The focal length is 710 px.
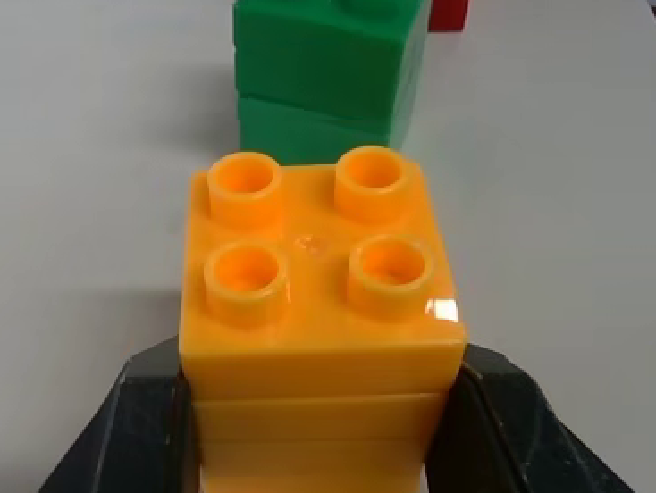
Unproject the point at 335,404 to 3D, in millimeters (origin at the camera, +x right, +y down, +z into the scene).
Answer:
(1, 19, 83)

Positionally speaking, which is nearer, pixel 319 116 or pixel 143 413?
pixel 143 413

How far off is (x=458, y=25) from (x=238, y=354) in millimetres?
134

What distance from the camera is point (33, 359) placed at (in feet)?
0.361

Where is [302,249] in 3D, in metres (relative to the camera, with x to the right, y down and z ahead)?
(-0.003, 0.000, 0.087)

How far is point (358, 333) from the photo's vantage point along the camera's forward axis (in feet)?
0.254

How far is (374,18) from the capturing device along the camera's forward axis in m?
0.123

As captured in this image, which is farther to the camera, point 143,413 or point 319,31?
point 319,31

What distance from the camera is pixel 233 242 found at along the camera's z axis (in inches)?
3.21

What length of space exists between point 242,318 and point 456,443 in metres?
0.030

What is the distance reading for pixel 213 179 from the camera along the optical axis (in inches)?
3.53

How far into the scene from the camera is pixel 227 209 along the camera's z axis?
0.287 feet

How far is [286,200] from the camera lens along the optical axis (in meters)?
0.095

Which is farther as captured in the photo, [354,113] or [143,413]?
[354,113]

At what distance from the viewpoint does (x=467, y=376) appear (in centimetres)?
8.2

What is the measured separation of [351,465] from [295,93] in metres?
0.070

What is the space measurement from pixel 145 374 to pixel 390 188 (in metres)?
0.037
